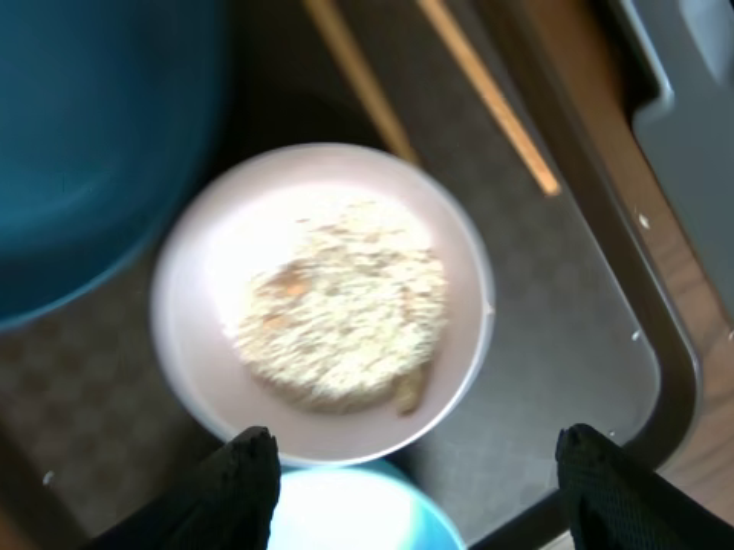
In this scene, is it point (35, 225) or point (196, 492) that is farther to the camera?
point (35, 225)

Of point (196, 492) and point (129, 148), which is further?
point (129, 148)

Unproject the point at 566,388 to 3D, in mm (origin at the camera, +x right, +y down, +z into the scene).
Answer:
(100, 57, 239)

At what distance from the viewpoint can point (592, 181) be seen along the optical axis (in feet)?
0.75

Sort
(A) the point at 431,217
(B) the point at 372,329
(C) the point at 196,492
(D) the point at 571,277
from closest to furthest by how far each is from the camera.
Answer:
1. (C) the point at 196,492
2. (A) the point at 431,217
3. (B) the point at 372,329
4. (D) the point at 571,277

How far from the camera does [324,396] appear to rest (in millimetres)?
216

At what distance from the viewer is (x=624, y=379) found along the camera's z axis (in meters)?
0.24

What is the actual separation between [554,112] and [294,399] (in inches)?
6.93

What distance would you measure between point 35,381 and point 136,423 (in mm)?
45

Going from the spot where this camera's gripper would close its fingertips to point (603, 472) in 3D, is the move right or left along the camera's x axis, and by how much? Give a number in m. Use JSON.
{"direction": "right", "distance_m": 0.026}

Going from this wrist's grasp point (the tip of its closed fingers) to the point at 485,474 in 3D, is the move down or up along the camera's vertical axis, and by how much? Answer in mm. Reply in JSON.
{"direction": "down", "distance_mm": 65}

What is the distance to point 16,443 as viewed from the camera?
0.23m

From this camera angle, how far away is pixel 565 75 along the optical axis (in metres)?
0.23

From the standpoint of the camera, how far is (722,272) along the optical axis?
0.738 feet

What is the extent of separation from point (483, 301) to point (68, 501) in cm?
20.5

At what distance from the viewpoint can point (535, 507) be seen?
0.24 metres

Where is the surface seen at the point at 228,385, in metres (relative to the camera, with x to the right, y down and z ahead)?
(-0.054, 0.044, 0.202)

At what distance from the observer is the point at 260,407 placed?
20.8cm

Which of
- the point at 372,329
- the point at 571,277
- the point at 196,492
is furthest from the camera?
the point at 571,277

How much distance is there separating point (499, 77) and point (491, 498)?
0.670 ft

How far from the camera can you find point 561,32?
0.732 feet

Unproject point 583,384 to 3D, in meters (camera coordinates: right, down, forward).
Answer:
(0.108, 0.055, 0.239)

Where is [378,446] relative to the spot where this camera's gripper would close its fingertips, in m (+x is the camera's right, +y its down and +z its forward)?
(-0.003, 0.032, 0.096)

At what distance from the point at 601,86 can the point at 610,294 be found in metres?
0.10

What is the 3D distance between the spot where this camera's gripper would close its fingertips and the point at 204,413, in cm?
11.2

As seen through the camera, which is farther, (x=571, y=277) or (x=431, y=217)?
(x=571, y=277)
